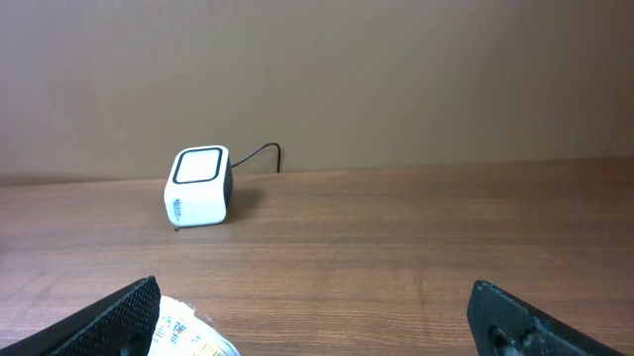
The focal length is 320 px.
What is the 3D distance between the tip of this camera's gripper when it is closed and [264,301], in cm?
27.0

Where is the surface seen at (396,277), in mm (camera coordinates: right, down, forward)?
(92, 112, 357)

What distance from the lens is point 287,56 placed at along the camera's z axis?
0.548 meters

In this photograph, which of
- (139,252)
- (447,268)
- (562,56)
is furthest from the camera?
(562,56)

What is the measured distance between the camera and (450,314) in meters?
0.304

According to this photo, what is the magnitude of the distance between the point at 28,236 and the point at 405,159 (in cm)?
64.9

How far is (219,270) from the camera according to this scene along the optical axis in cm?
39.3

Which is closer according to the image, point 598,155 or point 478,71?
point 478,71

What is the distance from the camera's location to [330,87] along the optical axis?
0.565 meters

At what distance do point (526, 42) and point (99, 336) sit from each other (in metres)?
0.634

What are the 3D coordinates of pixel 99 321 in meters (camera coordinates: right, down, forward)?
(-0.047, 0.032, 0.069)

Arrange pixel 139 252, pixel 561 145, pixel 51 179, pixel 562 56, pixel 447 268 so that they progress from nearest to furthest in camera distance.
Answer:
pixel 447 268
pixel 139 252
pixel 562 56
pixel 561 145
pixel 51 179

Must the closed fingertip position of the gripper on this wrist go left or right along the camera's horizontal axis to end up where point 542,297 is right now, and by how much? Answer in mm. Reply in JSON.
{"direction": "right", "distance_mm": 226}

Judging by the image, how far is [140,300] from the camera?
3.32 inches

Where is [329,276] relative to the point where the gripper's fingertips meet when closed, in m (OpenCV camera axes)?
(0.018, 0.079, 0.272)

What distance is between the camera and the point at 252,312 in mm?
327

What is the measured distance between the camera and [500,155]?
1.943 ft

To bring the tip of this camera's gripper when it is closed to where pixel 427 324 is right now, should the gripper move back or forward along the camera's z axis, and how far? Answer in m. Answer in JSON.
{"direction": "forward", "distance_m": 0.202}

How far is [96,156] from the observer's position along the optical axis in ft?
2.187

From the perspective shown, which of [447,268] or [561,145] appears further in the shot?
[561,145]

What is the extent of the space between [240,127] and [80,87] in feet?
1.024

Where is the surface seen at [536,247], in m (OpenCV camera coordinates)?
(0.265, 0.085, 0.379)

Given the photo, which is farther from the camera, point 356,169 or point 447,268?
point 356,169

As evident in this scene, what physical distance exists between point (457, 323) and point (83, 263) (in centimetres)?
46.1

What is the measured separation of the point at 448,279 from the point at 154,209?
1.543 ft

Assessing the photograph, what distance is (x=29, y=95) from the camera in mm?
620

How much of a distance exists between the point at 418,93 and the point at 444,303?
0.364 m
